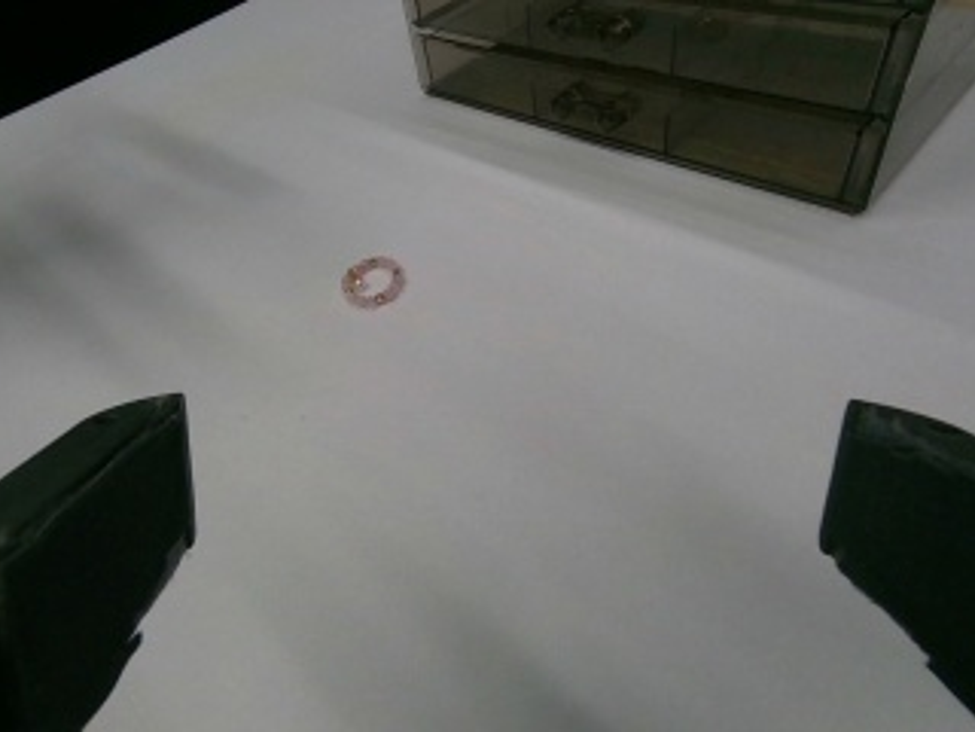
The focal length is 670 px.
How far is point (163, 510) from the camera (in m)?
0.077
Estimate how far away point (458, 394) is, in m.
0.224
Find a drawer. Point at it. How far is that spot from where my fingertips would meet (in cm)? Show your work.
Where the fingertips would meet: pixel (490, 404), depth: about 11.2 cm
Drawer: pixel (799, 147), depth: about 23.9 cm
Forward = object depth - fingertip depth = 23.9 - 11.2 = 12.7 cm
Right of the fingertips: about 12.2 cm
Down from the fingertips: about -8.5 cm
Total distance = sqrt(forward^2 + right^2 + down^2) = sqrt(12.7^2 + 12.2^2 + (-8.5)^2) = 19.6 cm
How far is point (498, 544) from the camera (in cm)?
18.5
